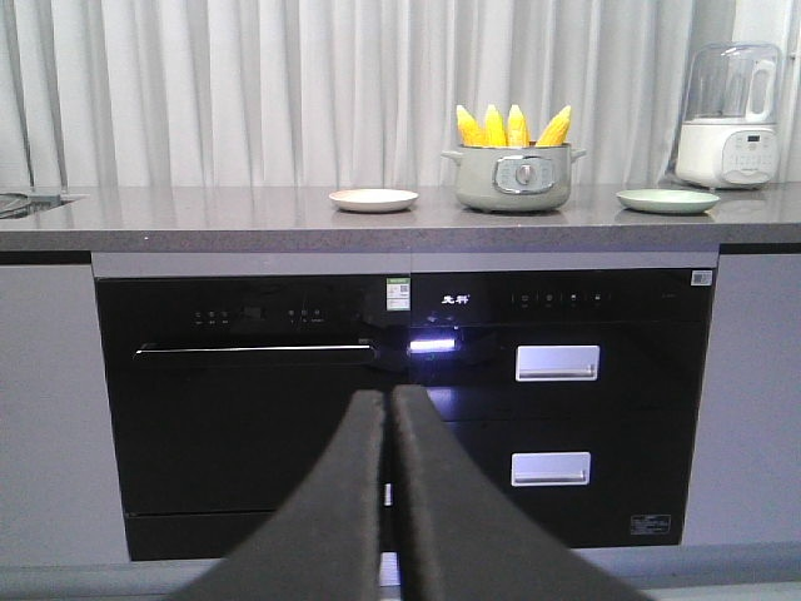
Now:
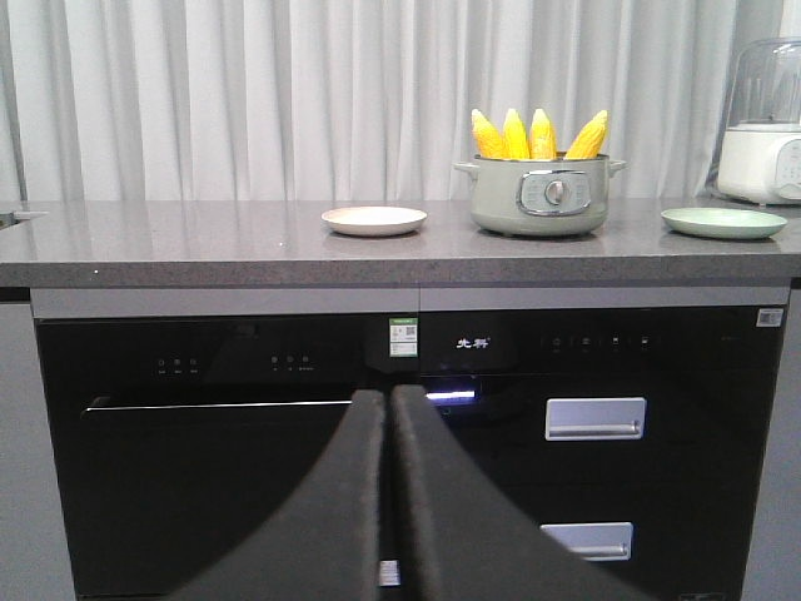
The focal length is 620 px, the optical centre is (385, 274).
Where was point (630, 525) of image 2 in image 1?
[588, 454]
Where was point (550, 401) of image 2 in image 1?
[519, 348]
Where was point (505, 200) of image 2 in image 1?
[483, 182]
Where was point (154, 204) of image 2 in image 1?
[180, 189]
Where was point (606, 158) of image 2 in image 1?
[568, 146]
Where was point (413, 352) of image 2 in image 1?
[406, 306]
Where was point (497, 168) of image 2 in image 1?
[477, 154]
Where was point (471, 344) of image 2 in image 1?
[454, 300]
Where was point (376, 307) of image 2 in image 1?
[375, 269]
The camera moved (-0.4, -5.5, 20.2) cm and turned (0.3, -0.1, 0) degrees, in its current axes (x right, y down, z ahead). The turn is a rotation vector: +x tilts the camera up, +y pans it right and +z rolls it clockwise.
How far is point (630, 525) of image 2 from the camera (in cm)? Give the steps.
Same point in image 1: (588, 454)
Lens distortion: small
Corrected for the turn = (588, 454) rotated by (-0.3, 0.1, 0) degrees = (590, 458)
Shift in y = 458 - 525 = -67 px
Pixels from centre = 458 - 274 = 184 px
Depth = (focal length * move down - pixels from centre * move ahead) / shift = (620 * (-5.5) - 184 * 20.2) / (-67) = (-3410 - 3716.8) / (-67) = -7126.8 / (-67) = 106.4 cm
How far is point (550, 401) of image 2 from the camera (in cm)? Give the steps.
Same point in image 1: (519, 348)
Lens distortion: small
Corrected for the turn = (519, 348) rotated by (-0.3, 0.1, 0) degrees = (520, 351)
Shift in y = 351 - 401 = -50 px
Pixels from centre = 351 - 274 = 77 px
Depth = (focal length * move down - pixels from centre * move ahead) / shift = (620 * (-5.5) - 77 * 20.2) / (-50) = (-3410 - 1555.4) / (-50) = -4965.4 / (-50) = 99.3 cm
